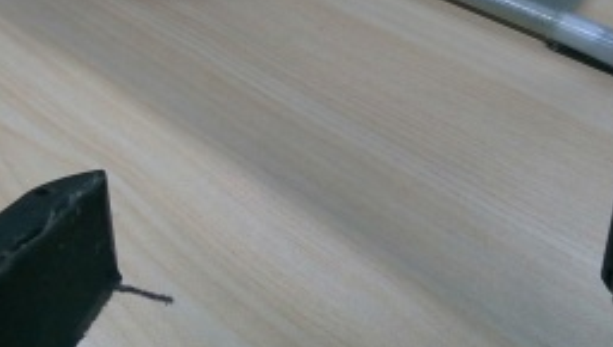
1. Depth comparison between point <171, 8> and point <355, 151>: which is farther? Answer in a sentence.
Of point <171, 8> and point <355, 151>, the more distant from the viewpoint is point <171, 8>.
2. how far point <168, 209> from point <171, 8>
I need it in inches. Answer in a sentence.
Point <171, 8> lies at a distance from point <168, 209> of about 3.9 inches.
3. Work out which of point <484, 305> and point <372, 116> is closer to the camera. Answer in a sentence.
Between point <484, 305> and point <372, 116>, the one that comes first in depth is point <484, 305>.
